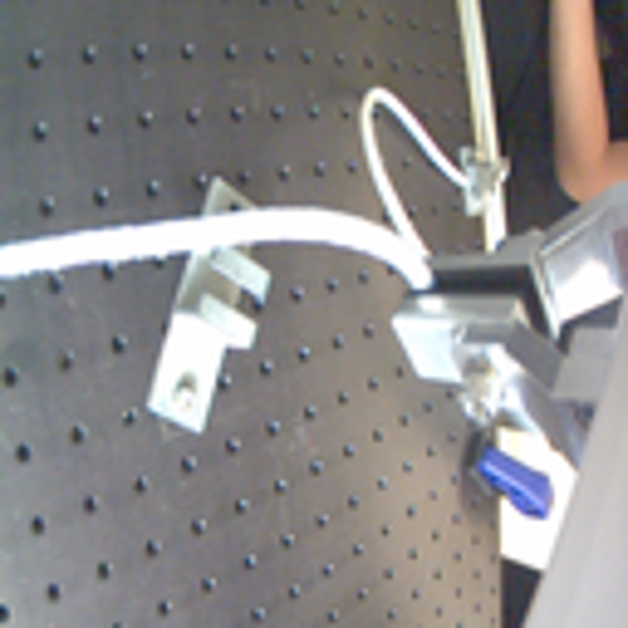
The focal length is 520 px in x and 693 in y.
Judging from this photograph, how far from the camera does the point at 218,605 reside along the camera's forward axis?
24.9 centimetres

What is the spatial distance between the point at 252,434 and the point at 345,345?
2.81 inches

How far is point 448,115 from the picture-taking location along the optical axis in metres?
0.36

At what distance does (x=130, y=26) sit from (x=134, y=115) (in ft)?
0.11

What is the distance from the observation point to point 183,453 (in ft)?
0.78

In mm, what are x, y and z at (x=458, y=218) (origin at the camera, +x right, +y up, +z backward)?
(110, 53, -368)

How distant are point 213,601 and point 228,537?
0.03m

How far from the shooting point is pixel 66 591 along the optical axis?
20.2 centimetres

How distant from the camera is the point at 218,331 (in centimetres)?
22.1

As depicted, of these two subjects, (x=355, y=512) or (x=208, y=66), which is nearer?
(x=208, y=66)

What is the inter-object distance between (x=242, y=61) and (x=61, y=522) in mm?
191

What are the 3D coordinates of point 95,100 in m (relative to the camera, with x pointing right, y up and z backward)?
(-0.096, 0.071, -0.211)

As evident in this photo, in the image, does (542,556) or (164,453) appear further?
(542,556)

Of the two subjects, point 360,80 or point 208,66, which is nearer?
point 208,66

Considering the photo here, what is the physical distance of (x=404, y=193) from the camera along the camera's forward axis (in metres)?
0.33

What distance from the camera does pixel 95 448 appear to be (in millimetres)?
212

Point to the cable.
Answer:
(149, 242)

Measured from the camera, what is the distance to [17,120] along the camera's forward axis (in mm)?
190
